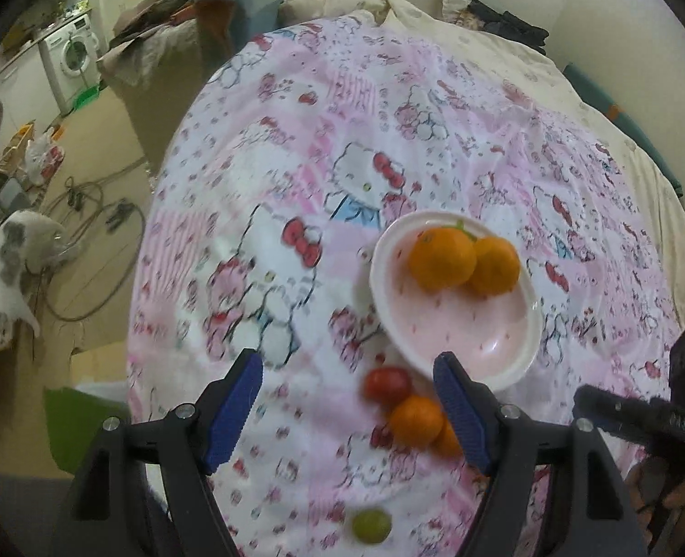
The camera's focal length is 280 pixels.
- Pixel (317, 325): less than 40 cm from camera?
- Yes
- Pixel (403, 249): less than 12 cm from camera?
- No
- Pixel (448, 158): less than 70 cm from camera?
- Yes
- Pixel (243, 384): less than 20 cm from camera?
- Yes
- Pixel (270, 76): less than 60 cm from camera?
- Yes
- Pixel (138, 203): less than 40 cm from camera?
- No
